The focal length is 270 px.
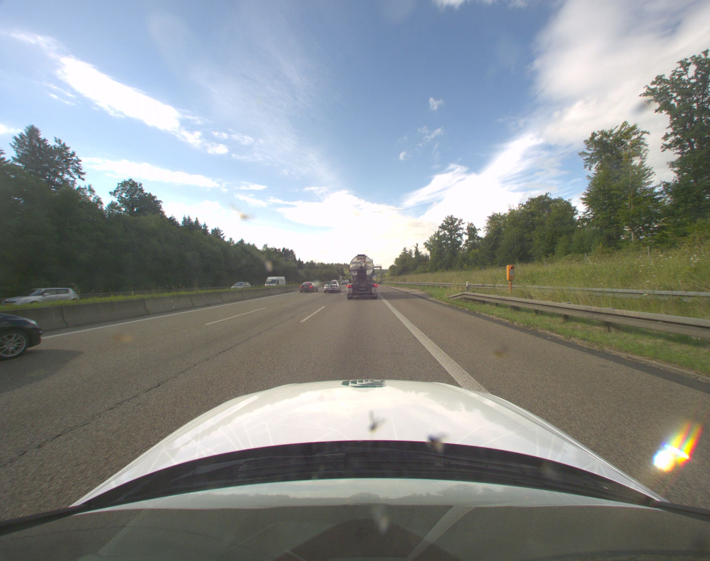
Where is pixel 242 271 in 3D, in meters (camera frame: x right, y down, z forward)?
(-29.92, -1.87, 67.63)

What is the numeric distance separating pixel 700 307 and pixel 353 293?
17.0 m

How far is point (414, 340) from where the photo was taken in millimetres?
6553

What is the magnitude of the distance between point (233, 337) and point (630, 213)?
60.6 meters

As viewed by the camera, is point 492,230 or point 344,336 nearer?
point 344,336

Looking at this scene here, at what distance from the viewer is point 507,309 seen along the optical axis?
1067cm

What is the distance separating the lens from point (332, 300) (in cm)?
2017

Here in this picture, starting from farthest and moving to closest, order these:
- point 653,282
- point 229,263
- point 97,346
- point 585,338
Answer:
point 229,263
point 653,282
point 97,346
point 585,338

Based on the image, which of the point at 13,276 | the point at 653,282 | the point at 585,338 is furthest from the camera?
the point at 13,276

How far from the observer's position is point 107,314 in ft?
36.7

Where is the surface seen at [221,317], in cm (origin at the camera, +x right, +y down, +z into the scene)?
(-607, 168, 1161)

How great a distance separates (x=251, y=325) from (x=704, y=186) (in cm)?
5442

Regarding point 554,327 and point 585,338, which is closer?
point 585,338

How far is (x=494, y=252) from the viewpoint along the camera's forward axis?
7258 cm

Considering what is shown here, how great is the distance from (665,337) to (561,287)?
22.4 feet

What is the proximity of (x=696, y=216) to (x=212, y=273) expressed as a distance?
78555 mm

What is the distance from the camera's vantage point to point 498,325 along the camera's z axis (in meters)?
8.38

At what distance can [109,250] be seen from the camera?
33091 millimetres

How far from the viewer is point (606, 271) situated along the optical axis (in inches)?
520

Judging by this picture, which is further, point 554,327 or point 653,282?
point 653,282

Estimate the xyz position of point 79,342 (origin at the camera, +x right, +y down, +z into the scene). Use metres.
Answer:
(-7.58, 1.69, 7.18)

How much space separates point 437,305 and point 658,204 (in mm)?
51594

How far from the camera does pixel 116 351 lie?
19.8 ft
